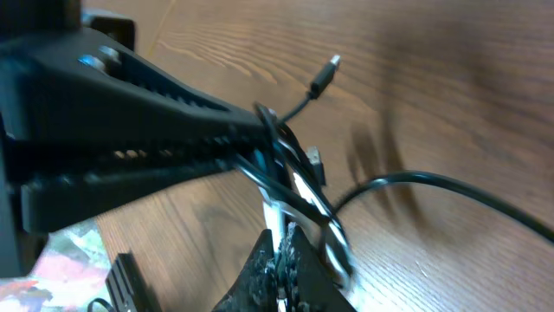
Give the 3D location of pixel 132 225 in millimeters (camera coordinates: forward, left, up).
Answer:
(544, 276, -138)

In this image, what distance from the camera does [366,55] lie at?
0.308 m

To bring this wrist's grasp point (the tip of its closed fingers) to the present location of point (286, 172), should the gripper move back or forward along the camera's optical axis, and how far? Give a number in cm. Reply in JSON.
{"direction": "forward", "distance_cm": 1.8}

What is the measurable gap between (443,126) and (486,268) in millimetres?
112

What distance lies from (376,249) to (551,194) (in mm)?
126

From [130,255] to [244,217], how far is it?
0.301 m

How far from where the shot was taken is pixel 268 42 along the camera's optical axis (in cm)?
42.6

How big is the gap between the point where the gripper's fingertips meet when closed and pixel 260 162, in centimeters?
3.7

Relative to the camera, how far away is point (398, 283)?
228 millimetres

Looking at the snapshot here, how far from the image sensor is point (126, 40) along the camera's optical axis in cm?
15.7

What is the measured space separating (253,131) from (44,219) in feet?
0.228

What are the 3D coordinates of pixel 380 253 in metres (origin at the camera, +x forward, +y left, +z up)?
(0.244, -0.092, -0.086)

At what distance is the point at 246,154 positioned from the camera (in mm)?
113

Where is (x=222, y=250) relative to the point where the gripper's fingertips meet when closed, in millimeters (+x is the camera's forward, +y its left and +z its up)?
(275, 69, -92)

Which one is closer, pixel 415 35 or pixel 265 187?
pixel 265 187

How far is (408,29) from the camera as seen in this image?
11.16 inches

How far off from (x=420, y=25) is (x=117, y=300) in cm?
57.4

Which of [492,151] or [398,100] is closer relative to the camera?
[492,151]

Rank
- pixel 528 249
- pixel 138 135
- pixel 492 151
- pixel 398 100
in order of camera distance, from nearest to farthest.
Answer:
pixel 138 135 < pixel 528 249 < pixel 492 151 < pixel 398 100

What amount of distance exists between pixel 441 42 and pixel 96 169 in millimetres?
293

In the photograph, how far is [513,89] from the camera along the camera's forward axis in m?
0.214

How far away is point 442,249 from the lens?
8.48 inches

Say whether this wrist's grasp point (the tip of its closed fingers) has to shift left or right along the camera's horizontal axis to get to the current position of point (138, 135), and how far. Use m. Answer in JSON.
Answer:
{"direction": "left", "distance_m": 0.040}

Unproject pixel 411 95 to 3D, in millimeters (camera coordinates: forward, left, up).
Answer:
(263, -129, 55)

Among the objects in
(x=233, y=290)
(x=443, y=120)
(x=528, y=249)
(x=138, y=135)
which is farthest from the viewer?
(x=443, y=120)

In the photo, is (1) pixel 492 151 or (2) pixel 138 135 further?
(1) pixel 492 151

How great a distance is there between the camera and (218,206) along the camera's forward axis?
398 mm
